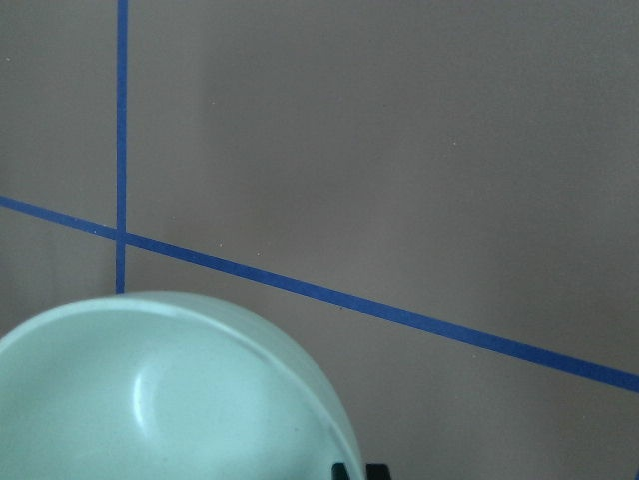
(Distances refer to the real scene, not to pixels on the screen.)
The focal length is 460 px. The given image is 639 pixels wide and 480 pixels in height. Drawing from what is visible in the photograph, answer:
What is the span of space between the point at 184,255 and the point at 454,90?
9.08 inches

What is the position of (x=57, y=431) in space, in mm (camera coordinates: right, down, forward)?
(-101, 75, 178)

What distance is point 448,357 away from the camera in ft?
0.957

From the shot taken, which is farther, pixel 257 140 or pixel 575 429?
pixel 257 140

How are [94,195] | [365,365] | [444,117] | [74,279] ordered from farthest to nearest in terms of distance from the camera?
[74,279] > [94,195] > [365,365] > [444,117]

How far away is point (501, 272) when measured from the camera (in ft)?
0.885

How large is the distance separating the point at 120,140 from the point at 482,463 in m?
0.353

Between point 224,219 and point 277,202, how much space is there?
0.047 metres

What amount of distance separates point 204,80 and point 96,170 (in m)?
0.131

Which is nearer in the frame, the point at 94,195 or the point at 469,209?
the point at 469,209

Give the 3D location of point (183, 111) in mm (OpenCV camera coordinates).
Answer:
(-100, -93, 338)

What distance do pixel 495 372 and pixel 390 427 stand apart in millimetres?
84

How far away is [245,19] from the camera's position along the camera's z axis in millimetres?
305

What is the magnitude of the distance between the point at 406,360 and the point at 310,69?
19.9 centimetres

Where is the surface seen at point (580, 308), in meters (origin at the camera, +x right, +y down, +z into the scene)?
(0.146, 0.039, 0.257)

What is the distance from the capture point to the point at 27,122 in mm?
407

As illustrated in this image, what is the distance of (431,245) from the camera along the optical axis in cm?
28.3

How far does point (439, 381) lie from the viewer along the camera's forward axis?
297mm

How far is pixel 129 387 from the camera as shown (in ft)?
0.620

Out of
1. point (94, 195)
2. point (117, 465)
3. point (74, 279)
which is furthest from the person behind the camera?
point (74, 279)

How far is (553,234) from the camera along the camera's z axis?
0.255 meters

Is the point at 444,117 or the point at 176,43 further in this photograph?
the point at 176,43

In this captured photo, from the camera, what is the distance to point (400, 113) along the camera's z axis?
0.276 m
